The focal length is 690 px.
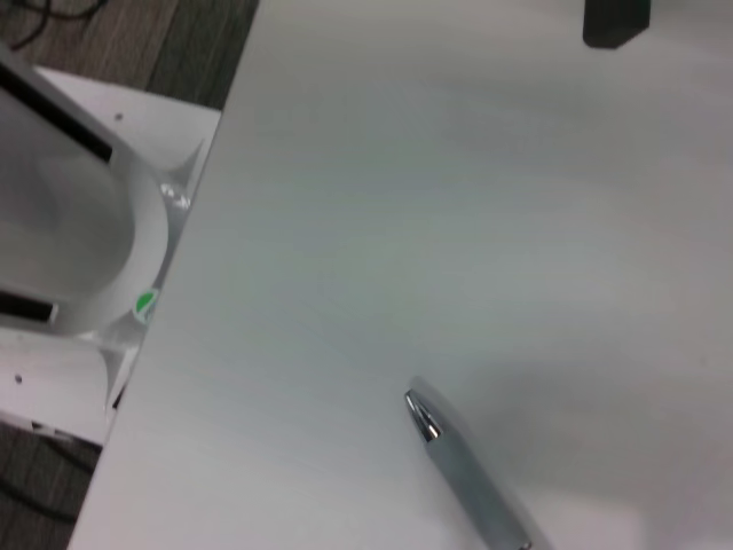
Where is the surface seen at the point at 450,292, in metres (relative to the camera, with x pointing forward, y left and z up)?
(0.223, -0.025, -0.005)

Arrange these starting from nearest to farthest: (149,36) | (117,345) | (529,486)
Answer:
(529,486), (117,345), (149,36)

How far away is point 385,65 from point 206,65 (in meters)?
1.009

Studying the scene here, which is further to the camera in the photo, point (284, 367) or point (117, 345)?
point (117, 345)

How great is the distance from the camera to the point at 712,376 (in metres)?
0.210

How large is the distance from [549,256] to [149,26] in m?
1.161

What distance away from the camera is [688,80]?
0.751 ft

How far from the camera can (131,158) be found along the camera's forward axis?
2.128 ft

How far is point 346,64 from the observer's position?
242 millimetres

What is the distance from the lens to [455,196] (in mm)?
229

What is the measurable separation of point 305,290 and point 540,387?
81 millimetres

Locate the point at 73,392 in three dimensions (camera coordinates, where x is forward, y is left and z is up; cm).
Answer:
(71.1, 30.5, -11.7)

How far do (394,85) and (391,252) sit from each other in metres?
0.059

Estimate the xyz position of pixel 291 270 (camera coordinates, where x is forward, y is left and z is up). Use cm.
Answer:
(23.0, 2.7, 0.2)

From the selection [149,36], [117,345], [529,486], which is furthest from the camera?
[149,36]

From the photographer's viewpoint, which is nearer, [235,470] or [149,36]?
[235,470]

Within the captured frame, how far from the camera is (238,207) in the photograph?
0.236 metres

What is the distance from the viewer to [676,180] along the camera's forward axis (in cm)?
22.3

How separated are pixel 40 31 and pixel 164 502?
1.248 m

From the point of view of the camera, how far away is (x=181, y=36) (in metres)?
1.194

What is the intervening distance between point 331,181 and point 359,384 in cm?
6.9

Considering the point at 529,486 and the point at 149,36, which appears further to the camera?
the point at 149,36

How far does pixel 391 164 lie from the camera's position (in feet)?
0.766
